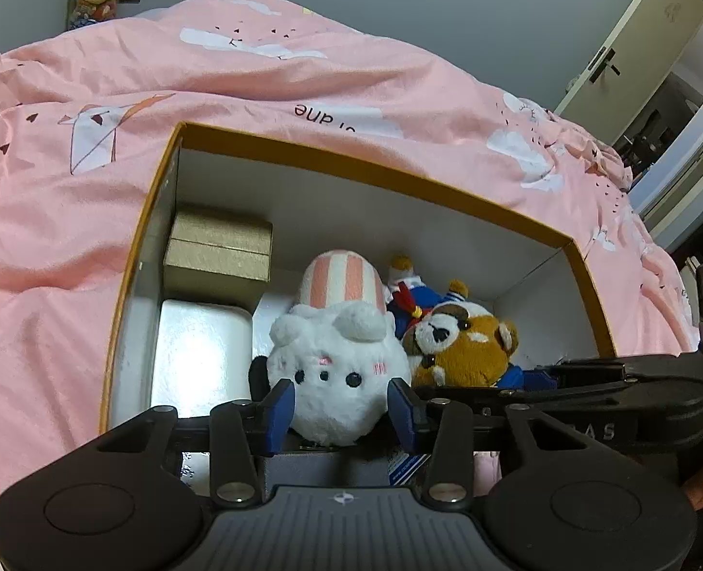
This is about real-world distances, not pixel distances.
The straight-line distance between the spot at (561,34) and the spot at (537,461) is 216 cm.
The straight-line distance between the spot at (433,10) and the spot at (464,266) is 171 cm.
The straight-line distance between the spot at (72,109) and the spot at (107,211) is 15 cm.
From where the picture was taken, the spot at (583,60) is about 139 cm away.
